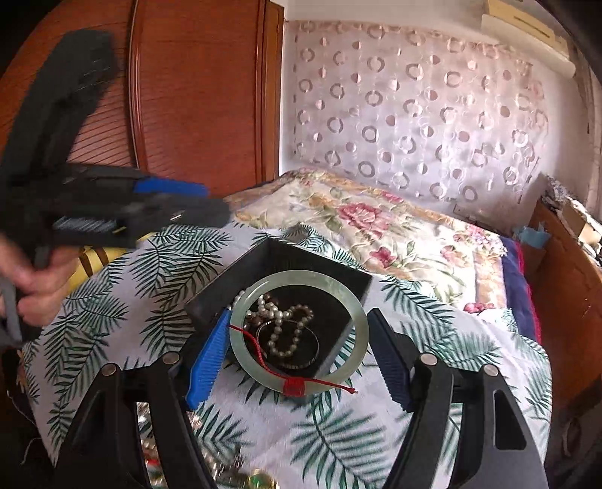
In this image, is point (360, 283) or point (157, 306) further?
point (157, 306)

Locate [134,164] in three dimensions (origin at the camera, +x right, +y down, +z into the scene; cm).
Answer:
(-63.5, -34.4, 67.6)

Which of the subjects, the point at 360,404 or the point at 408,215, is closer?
the point at 360,404

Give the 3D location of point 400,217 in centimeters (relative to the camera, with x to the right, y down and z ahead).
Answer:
(50.3, -18.1, 107.4)

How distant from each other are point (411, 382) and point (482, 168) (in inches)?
79.92

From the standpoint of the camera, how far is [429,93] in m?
1.260

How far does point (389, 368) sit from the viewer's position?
8.2cm

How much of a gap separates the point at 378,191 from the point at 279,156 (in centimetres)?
134.2

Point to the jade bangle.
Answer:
[299, 333]

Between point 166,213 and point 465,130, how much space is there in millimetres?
2010

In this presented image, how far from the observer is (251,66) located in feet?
2.936

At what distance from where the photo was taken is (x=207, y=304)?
0.676 feet

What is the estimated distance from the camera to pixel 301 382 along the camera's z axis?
9.3 centimetres

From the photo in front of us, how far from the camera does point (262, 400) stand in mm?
172

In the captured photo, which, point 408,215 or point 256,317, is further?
point 408,215

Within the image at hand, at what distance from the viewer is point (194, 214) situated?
121 mm

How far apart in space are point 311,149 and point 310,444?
225.2cm

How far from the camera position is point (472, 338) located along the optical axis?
21.0cm
